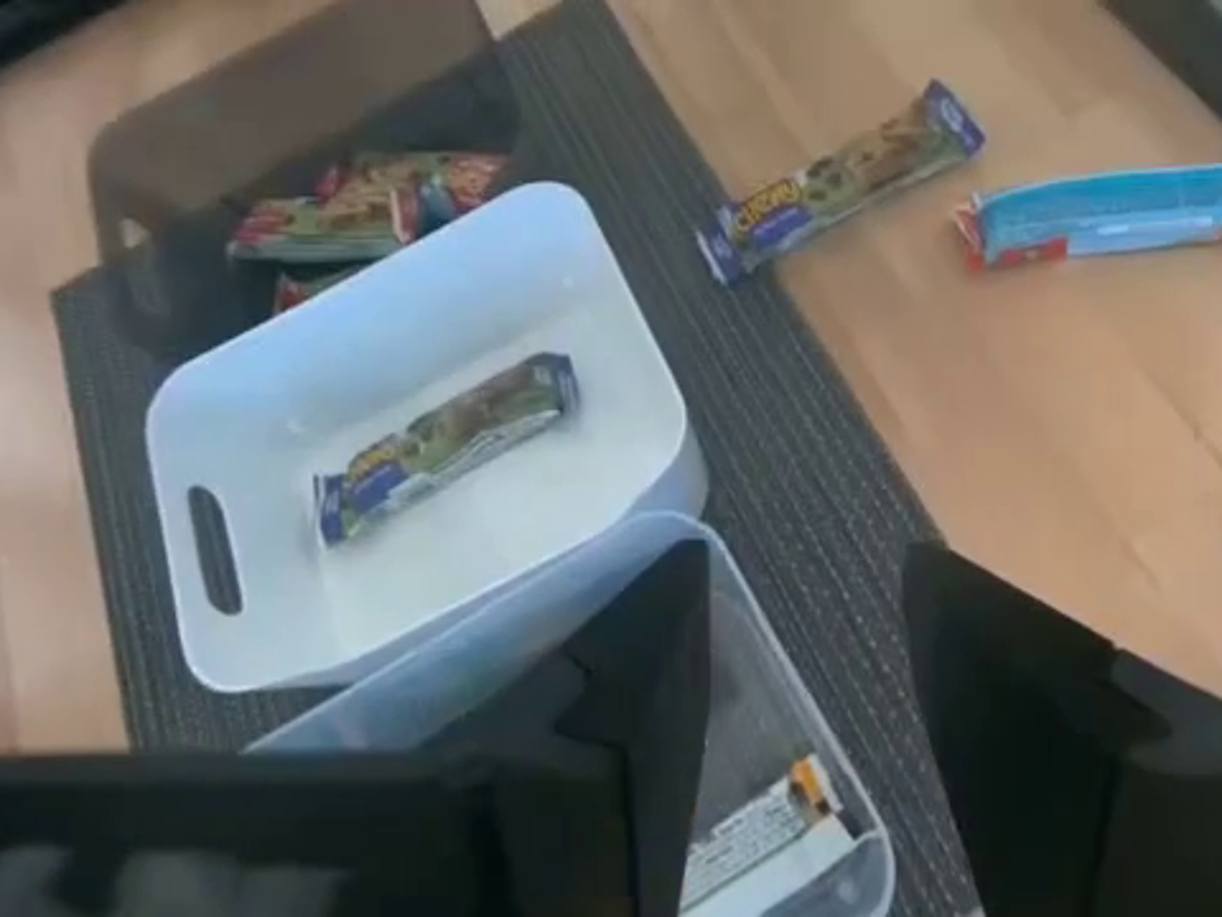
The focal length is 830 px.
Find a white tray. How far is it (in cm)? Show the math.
Location: (523, 286)
Edge pixels: (168, 564), (646, 331)
Size in the image = √((646 - 168)² + (564 - 331)²) = 532 px
Real size ≈ 21.2 cm
Distance from the camera = focal length × real size / size in the image = 830 × 21.2 / 532 = 33.1 cm
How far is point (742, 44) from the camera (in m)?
0.437
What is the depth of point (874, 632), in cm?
32.4
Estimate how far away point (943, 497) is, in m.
0.337
